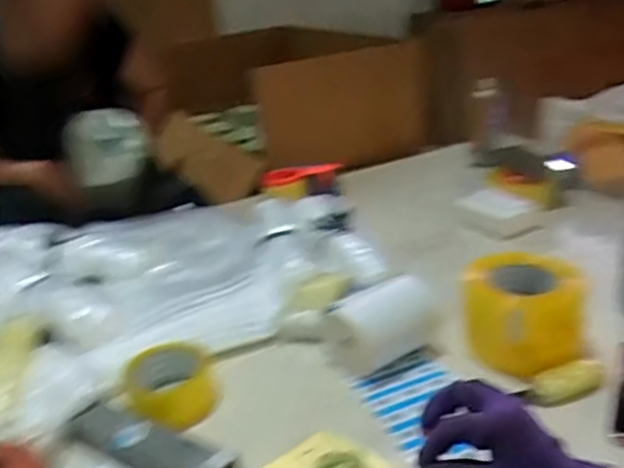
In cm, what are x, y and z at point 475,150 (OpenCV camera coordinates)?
(36.2, -18.6, 135.0)

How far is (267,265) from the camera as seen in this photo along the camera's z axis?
0.888m

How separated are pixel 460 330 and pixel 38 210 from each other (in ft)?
3.586

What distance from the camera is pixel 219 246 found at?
0.961 metres

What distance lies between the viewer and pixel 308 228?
38.21 inches

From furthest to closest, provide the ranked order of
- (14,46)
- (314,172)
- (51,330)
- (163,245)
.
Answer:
(14,46), (314,172), (163,245), (51,330)

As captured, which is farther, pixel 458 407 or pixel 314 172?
pixel 314 172

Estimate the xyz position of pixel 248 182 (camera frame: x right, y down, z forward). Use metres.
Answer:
(-0.159, -0.129, 1.531)

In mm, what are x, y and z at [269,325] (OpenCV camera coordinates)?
(-55, 118, 784)

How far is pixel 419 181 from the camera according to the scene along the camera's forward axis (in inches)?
48.10

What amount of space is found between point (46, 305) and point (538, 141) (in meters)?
1.067

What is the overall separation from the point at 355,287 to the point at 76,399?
38.2cm

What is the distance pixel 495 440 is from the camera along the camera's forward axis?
1.557 feet

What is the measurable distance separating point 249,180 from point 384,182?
43.6 centimetres

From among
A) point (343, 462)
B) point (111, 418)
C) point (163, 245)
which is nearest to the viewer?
point (343, 462)

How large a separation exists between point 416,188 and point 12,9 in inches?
39.79

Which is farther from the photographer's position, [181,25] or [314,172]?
[181,25]

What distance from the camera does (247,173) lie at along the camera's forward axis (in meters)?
1.502

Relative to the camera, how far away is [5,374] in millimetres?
713

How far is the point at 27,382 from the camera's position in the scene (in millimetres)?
696

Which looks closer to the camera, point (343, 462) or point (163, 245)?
point (343, 462)

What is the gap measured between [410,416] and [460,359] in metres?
0.125

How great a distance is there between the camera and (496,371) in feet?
2.287
